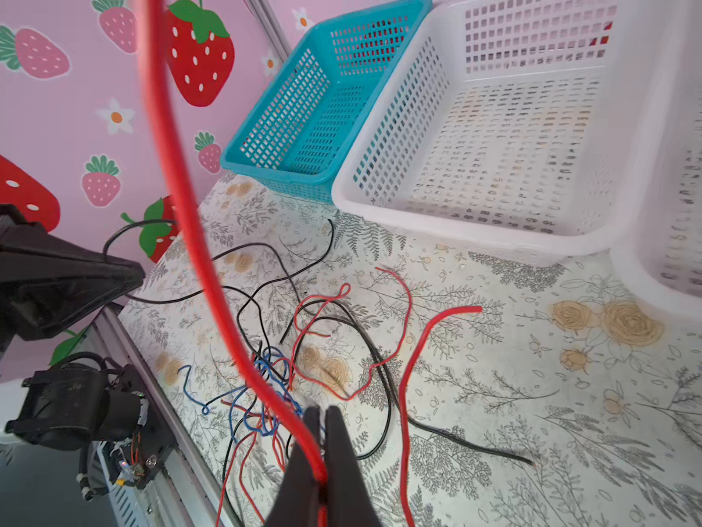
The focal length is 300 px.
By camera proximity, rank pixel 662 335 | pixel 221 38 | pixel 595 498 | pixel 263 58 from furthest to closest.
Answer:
pixel 263 58, pixel 221 38, pixel 662 335, pixel 595 498

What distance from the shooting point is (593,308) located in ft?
0.984

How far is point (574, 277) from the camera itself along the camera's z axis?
31.7 centimetres

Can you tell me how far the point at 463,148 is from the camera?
42.7cm

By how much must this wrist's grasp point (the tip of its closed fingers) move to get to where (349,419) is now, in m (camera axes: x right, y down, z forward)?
(0.007, 0.114, 0.238)

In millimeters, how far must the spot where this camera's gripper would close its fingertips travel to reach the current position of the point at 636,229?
242

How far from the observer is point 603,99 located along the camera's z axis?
377 millimetres

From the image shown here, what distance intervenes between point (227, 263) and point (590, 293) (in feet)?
1.674

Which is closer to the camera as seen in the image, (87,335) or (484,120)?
(484,120)

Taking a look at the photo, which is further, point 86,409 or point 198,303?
point 198,303

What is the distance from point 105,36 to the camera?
1.592 feet

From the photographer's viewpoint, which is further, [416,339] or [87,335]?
[87,335]

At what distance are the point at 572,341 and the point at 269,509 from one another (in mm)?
348

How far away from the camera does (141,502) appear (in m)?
0.375

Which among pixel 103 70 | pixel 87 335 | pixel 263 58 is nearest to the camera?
pixel 103 70

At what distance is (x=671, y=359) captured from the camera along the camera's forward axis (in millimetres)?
266

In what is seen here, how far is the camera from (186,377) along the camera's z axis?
44.7 centimetres

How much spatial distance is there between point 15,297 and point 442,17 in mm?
557

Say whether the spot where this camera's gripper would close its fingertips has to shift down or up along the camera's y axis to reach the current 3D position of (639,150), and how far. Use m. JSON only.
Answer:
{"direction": "up", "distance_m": 0.125}

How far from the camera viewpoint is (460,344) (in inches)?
12.86

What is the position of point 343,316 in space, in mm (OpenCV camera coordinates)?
(-13, 65, 392)

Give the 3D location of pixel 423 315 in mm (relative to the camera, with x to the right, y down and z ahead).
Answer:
(82, 56, 355)

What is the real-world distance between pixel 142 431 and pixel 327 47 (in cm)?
72.1

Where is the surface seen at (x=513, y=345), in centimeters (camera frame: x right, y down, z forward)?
(15.7, 7.5, 30.9)

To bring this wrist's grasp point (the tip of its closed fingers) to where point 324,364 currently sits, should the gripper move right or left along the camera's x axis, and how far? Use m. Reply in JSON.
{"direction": "left", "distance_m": 0.025}

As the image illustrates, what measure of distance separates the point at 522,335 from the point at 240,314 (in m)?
0.377

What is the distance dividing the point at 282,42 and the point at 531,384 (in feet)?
2.771
